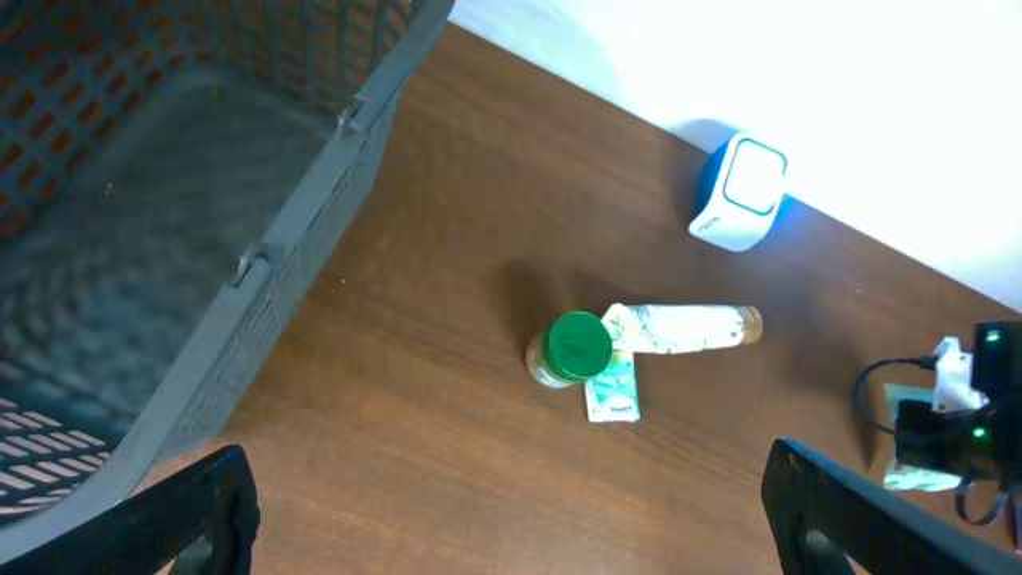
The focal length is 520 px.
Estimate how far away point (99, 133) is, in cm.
49.8
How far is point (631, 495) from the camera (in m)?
0.554
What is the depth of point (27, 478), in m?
0.314
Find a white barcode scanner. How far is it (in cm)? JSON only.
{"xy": [740, 194], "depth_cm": 63.8}
